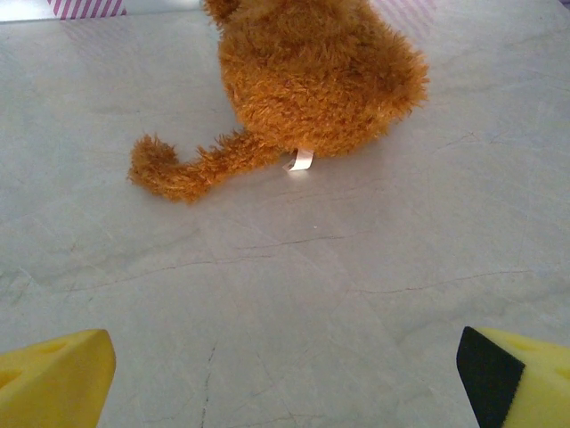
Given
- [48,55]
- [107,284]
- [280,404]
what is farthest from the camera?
[48,55]

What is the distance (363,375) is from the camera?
0.481ft

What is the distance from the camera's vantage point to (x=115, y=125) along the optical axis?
0.270 metres

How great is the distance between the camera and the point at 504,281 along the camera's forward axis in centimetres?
16.8

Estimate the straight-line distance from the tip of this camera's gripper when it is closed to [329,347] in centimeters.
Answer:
6.9

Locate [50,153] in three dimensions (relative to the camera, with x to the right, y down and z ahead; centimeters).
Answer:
(-16.9, -4.5, 25.5)

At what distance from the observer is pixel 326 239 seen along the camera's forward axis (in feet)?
0.624

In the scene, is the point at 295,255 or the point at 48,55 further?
the point at 48,55

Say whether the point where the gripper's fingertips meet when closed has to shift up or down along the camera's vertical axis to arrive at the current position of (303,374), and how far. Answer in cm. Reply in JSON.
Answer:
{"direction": "down", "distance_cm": 3.3}

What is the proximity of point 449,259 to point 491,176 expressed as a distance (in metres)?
0.068

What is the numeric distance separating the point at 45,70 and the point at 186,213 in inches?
9.86

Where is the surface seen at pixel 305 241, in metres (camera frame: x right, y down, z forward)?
(0.014, 0.014, 0.191)

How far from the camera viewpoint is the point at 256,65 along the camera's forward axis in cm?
17.4

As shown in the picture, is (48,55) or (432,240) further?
(48,55)

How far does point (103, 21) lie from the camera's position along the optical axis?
0.393 meters

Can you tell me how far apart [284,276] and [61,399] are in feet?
0.381

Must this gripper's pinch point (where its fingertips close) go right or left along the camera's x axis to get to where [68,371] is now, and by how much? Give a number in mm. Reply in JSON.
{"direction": "left", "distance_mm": 48}

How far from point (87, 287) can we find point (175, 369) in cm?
6.9

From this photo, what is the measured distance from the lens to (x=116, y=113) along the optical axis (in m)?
0.280

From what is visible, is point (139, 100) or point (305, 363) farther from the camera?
point (139, 100)

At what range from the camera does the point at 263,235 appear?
195 millimetres

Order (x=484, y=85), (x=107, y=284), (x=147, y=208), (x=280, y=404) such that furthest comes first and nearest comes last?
(x=484, y=85) > (x=147, y=208) > (x=107, y=284) > (x=280, y=404)

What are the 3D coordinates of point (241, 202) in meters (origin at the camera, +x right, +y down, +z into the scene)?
(-0.023, -0.007, 0.211)

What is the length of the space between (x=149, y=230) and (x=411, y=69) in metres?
0.164

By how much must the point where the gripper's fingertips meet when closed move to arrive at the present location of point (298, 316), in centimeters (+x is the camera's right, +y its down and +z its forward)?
(0.7, 1.2, 7.2)

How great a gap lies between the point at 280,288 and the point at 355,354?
4.7cm

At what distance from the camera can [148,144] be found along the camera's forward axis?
0.225 metres
